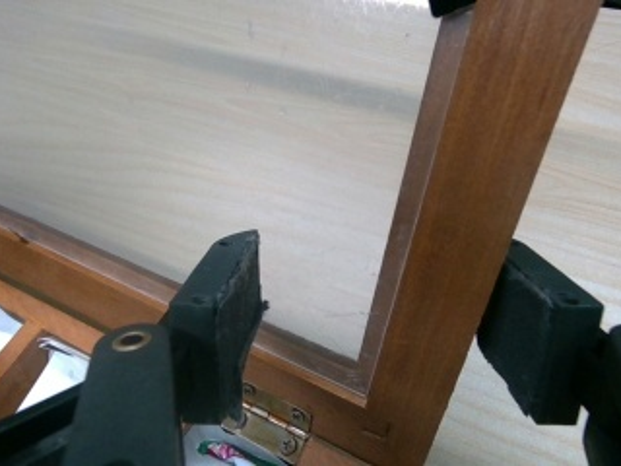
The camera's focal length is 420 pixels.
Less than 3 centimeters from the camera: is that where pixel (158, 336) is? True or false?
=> False.
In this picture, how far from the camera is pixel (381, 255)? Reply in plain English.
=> Judging by eye, pixel (381, 255) is 20.0 centimeters from the camera.
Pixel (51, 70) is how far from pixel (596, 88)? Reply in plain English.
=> The direct distance between pixel (596, 88) and pixel (51, 70) works out to 37.4 centimeters.
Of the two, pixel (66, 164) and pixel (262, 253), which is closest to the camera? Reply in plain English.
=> Between pixel (262, 253) and pixel (66, 164), the nearer to the camera turns out to be pixel (262, 253).
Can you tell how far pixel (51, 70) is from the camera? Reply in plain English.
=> In this image, the depth of pixel (51, 70) is roughly 32.1 centimeters.
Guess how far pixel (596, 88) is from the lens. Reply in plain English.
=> In camera coordinates, pixel (596, 88) has a depth of 24.4 centimeters.
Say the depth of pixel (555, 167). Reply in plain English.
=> The estimated depth of pixel (555, 167) from the camera is 21.7 centimeters.
